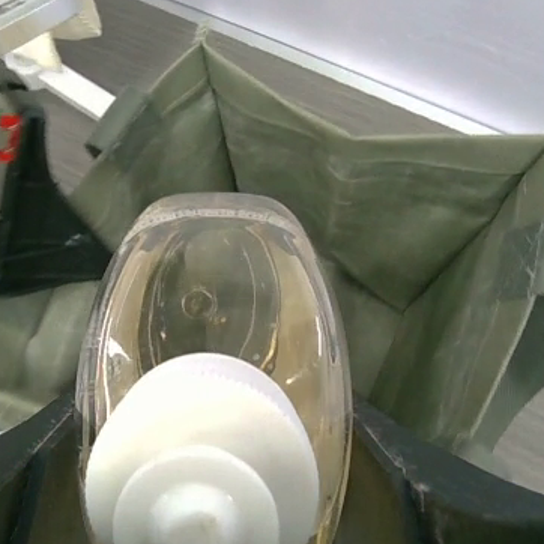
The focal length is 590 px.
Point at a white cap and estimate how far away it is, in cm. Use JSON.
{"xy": [202, 484], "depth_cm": 7.4}
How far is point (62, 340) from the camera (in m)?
0.33
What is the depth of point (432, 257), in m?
0.42
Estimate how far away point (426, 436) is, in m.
0.29
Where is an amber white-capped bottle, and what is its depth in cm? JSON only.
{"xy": [215, 377], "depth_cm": 8.2}
